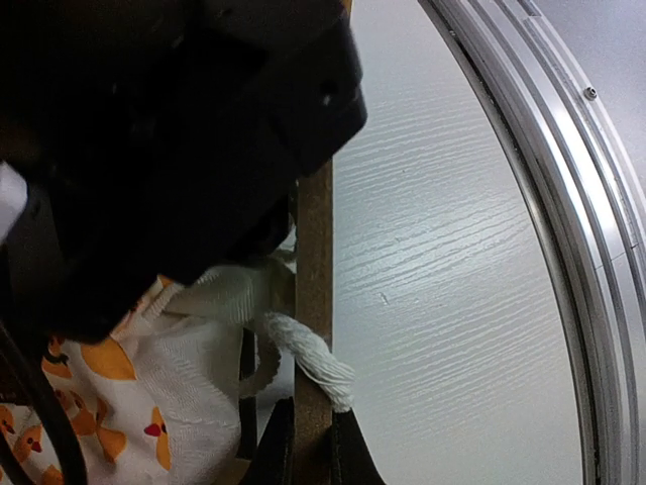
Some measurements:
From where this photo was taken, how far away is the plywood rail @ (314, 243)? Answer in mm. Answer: The plywood rail @ (314, 243) sits about 91 mm away.
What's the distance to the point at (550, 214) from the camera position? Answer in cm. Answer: Roughly 19.0 cm from the viewpoint.
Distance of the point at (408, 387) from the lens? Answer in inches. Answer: 6.7 in from the camera.
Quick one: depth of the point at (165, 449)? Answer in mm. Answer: The depth is 125 mm.
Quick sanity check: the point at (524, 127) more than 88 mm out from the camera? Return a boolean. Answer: True
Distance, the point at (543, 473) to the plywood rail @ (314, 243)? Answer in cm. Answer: approx 22.6 cm
